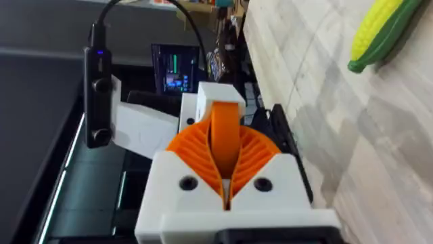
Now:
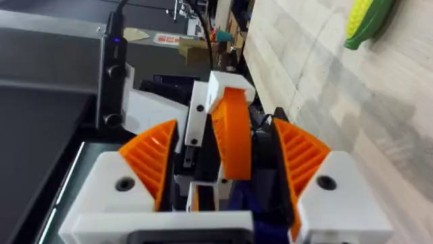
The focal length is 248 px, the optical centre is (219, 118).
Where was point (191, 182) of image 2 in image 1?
hidden
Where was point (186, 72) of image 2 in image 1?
[186, 40]
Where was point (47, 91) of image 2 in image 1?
[43, 58]
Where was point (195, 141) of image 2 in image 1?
hidden
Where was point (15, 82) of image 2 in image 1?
[9, 49]
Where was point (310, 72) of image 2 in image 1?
[310, 74]
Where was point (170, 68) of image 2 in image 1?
[169, 33]
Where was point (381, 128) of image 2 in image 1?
[378, 160]
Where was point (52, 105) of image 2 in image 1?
[50, 73]
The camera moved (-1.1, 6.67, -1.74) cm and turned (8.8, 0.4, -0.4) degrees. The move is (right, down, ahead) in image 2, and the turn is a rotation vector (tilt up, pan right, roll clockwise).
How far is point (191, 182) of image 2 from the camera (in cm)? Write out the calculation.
Match in image 1: hidden, so can't triangulate
Depth ≈ 29.8 cm
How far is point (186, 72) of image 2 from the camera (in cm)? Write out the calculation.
Match in image 1: (186, 40)
Lens distortion: small
Without the rotation = (186, 40) rotated by (-8.8, -0.4, 0.4) degrees = (186, 80)
Disparity in y = 80 - 72 = 8 px, too small to triangulate
Depth ≈ 305.5 cm
